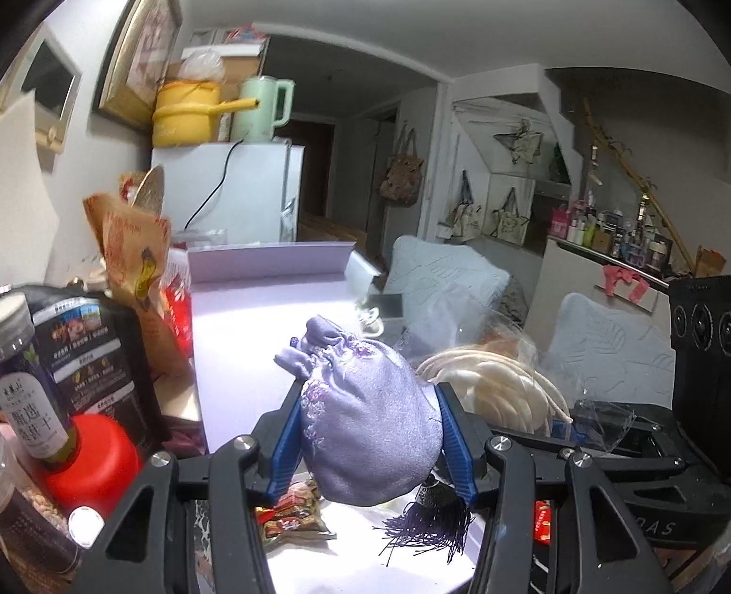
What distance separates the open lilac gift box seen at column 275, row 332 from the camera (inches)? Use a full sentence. The open lilac gift box seen at column 275, row 332 appears at a camera distance of 13.5 inches.
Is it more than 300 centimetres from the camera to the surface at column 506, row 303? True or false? False
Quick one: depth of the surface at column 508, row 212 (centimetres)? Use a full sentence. The surface at column 508, row 212 appears at a camera distance of 225.1 centimetres.
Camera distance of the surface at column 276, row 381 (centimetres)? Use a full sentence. The surface at column 276, row 381 lies at roughly 31.3 centimetres from the camera.
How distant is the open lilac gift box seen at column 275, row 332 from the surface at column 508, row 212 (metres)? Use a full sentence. The 3D distance between the surface at column 508, row 212 and the open lilac gift box seen at column 275, row 332 comes to 2.471 metres.
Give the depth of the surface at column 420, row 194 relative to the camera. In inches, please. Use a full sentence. Looking through the camera, the surface at column 420, row 194 is about 80.0 inches away.
